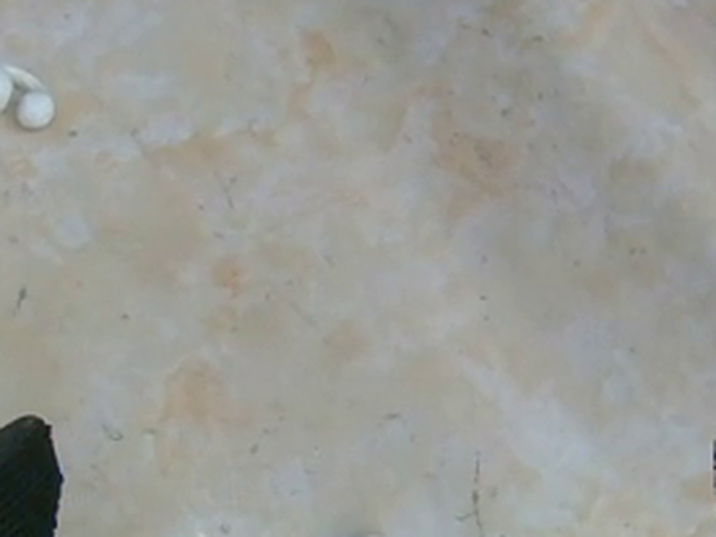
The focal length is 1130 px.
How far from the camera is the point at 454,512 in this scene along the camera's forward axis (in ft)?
1.303

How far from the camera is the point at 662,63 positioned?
552mm

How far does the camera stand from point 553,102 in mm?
506

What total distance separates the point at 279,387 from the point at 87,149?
10.6cm

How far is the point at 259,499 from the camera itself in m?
0.368

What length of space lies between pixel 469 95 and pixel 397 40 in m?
0.039

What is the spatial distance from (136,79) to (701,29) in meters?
0.309

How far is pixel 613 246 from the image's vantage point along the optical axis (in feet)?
1.593

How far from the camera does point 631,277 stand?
1.584 ft

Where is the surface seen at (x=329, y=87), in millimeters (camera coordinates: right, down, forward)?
(-11, -72, 454)

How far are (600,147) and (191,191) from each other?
199mm

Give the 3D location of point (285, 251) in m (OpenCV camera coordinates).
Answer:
(-0.026, -0.006, 0.412)

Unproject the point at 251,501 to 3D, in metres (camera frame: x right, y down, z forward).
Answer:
(-0.035, 0.076, 0.367)

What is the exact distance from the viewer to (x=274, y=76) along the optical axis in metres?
0.444

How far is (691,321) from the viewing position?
0.486 m

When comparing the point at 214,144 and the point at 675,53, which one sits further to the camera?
the point at 675,53

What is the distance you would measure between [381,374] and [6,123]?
156 mm

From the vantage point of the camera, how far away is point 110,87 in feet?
1.345

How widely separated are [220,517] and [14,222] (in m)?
0.117
